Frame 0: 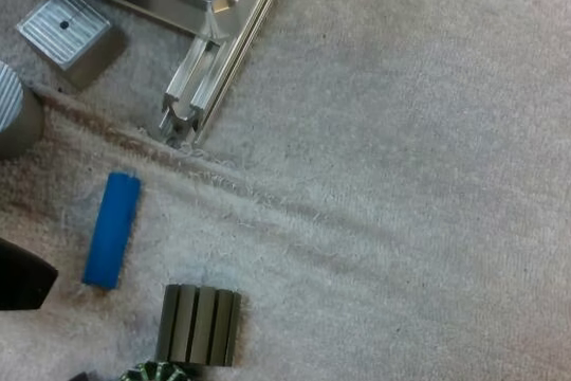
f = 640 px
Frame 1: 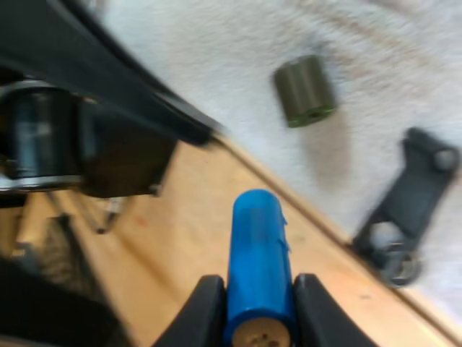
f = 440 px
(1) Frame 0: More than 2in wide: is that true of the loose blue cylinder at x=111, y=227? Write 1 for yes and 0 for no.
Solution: 0
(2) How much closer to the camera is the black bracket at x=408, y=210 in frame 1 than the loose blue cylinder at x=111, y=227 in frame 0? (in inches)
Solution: 2.8
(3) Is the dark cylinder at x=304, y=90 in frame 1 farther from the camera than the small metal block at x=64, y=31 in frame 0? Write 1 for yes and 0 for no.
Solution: 0
